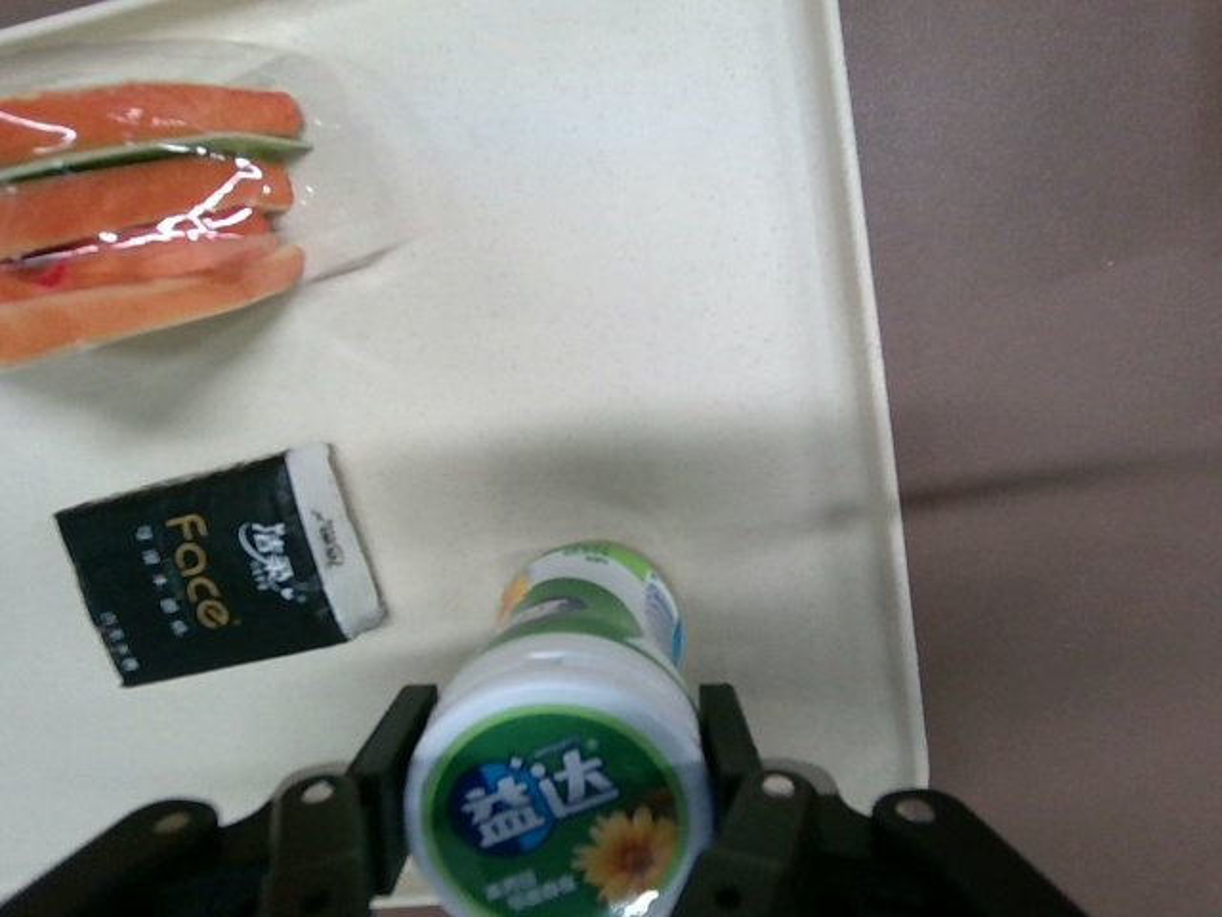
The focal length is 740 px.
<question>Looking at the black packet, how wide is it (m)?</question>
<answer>Approx. 0.052 m</answer>
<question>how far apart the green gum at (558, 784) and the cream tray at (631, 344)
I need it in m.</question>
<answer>Approx. 0.113 m</answer>
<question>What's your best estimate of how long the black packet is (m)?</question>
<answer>Approx. 0.075 m</answer>
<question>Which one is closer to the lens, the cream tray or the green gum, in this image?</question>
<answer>The green gum</answer>
